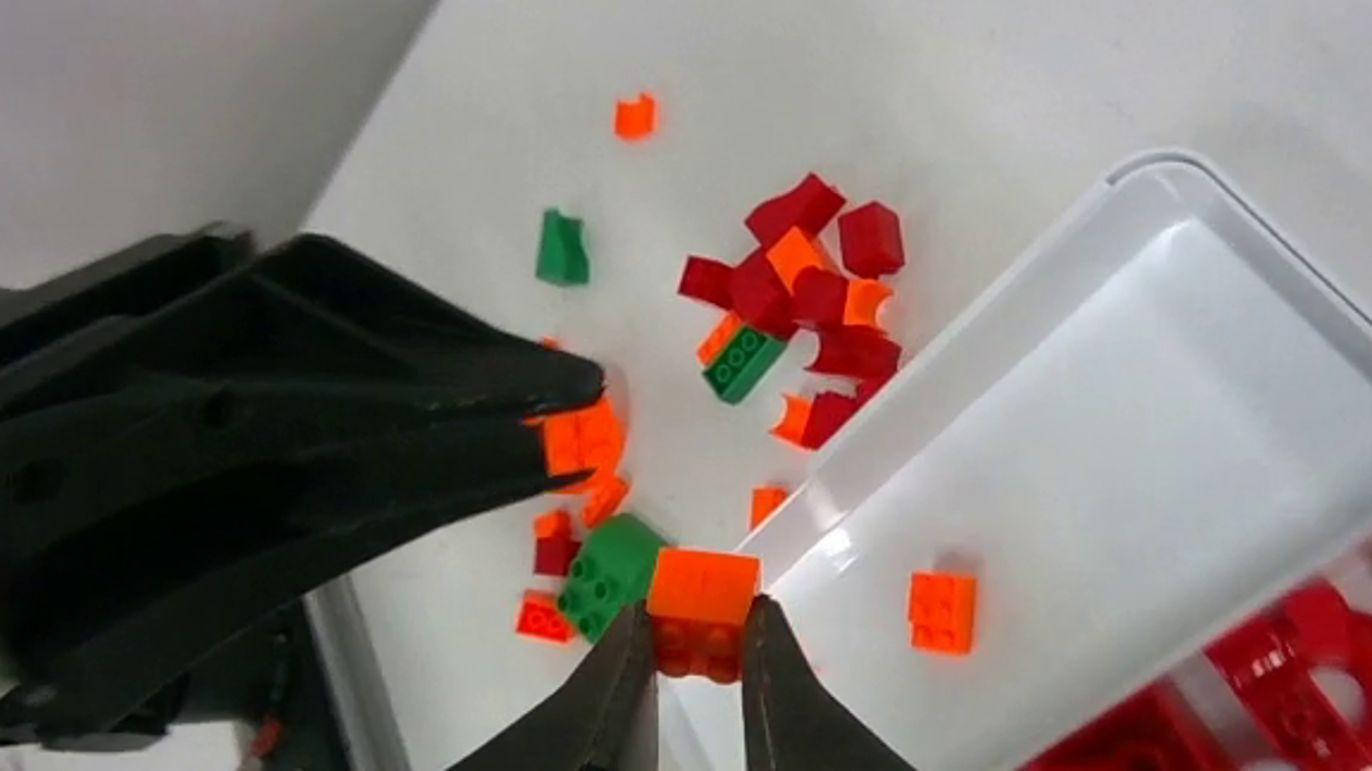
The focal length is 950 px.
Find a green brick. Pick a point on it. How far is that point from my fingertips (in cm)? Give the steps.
Where the fingertips would meet: at (706, 623), depth ≈ 14.9 cm
Green brick: at (602, 571), depth ≈ 37.4 cm
Forward = object depth - fingertip depth = 37.4 - 14.9 = 22.5 cm
Right of the fingertips ≈ -4.9 cm
Down from the fingertips ≈ 0.9 cm
Straight-line distance = sqrt(forward^2 + right^2 + down^2) = sqrt(22.5^2 + (-4.9)^2 + 0.9^2) = 23.0 cm
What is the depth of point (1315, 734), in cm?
21.4
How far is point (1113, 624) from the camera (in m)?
0.26
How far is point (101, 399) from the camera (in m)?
0.17
